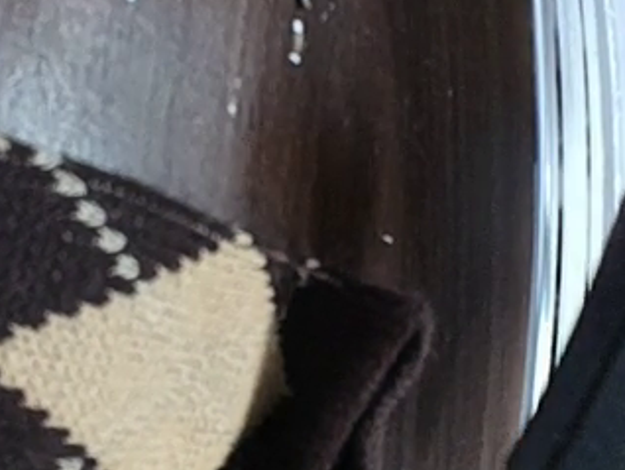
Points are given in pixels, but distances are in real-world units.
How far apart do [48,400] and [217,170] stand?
46 mm

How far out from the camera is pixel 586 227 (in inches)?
8.51

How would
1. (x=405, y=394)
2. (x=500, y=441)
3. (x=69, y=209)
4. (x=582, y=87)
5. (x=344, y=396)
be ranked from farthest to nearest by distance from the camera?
(x=582, y=87) → (x=500, y=441) → (x=405, y=394) → (x=344, y=396) → (x=69, y=209)

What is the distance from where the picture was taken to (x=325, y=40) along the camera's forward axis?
4.48 inches

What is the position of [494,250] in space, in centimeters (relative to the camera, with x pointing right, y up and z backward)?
(4.6, -0.4, -16.2)

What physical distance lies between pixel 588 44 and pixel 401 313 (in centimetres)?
18.5

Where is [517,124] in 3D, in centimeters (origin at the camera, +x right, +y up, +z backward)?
(5.7, 3.0, -17.6)

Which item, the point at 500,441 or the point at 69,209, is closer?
the point at 69,209

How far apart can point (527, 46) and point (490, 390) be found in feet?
0.325

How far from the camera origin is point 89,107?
0.079 meters

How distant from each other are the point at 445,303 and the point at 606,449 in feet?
0.187

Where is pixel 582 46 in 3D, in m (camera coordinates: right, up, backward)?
(0.099, 0.069, -0.223)

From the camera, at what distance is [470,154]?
153 millimetres

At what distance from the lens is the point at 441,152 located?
0.468 feet

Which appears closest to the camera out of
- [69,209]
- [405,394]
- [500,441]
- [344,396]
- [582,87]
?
[69,209]

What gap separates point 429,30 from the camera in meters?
0.141

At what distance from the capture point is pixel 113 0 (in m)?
0.081

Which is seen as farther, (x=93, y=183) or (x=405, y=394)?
(x=405, y=394)

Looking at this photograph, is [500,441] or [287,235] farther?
[500,441]

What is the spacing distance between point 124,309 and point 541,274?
0.149m

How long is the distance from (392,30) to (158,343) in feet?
0.287

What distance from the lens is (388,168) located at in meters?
0.127

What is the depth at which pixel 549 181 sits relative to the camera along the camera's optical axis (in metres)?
0.191
